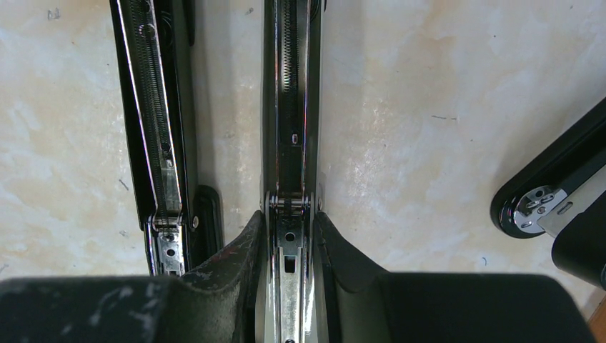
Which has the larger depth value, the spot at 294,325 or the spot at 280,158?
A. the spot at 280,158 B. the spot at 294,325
B.
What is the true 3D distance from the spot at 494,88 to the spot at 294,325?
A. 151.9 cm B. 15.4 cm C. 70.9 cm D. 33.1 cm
B.
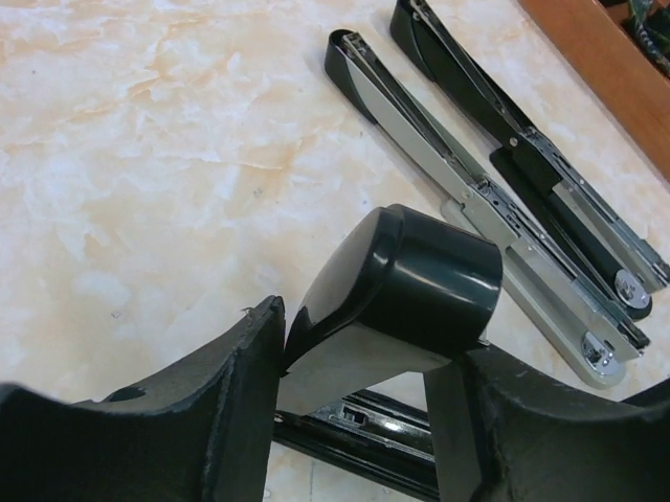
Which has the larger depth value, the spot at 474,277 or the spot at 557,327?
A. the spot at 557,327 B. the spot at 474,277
A.
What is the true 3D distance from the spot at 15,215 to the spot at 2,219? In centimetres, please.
0.5 cm
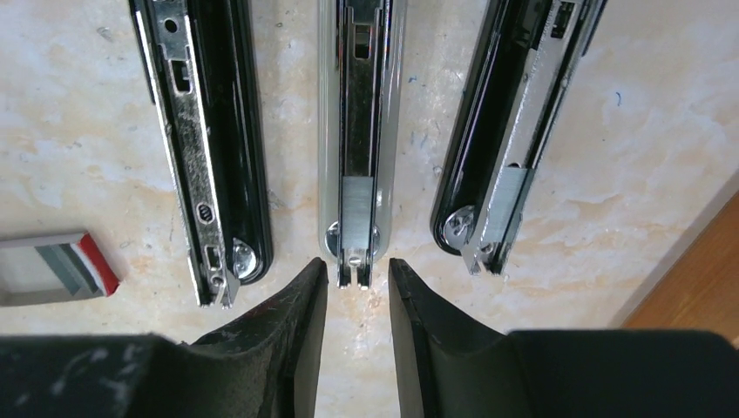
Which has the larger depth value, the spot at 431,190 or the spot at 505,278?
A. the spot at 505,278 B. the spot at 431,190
A.
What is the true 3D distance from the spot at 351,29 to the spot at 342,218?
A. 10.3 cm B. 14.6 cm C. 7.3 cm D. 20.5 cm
C.
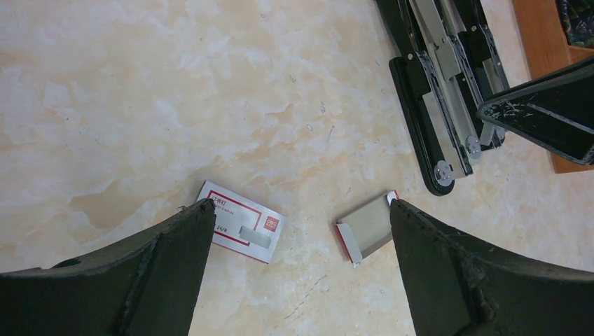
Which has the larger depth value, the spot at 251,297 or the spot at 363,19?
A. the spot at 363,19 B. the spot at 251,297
A.
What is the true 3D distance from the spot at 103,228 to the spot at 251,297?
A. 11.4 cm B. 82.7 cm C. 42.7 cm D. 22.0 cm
A.
